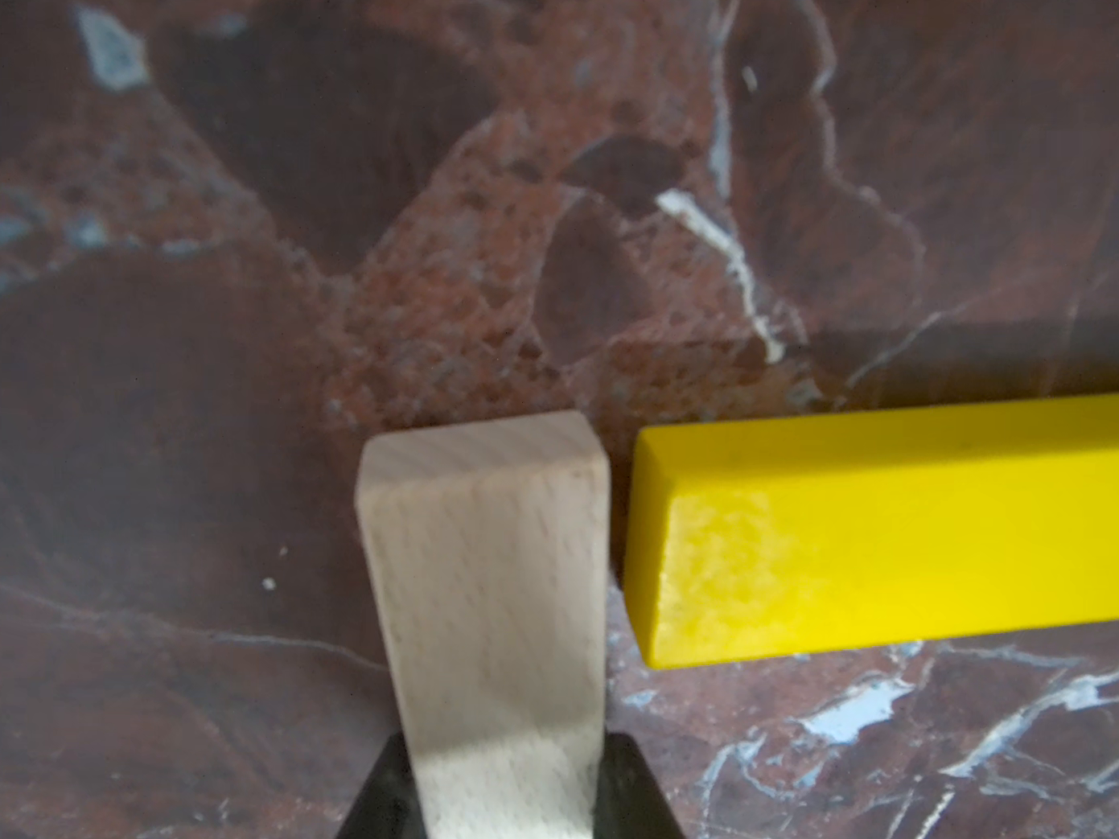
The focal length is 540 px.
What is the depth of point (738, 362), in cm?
7.4
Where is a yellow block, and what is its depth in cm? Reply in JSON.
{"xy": [943, 521], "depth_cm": 7.0}
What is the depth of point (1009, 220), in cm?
6.9
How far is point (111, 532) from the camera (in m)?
0.075
